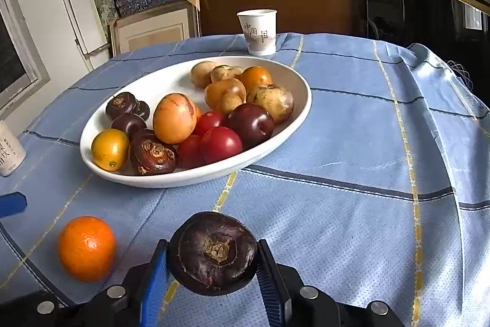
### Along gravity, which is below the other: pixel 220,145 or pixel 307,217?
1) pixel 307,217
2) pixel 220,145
1)

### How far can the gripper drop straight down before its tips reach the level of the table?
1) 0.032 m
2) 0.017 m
1)

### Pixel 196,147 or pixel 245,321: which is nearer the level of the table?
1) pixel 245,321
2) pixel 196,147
1)

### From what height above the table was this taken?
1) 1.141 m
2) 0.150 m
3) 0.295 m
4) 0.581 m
2)

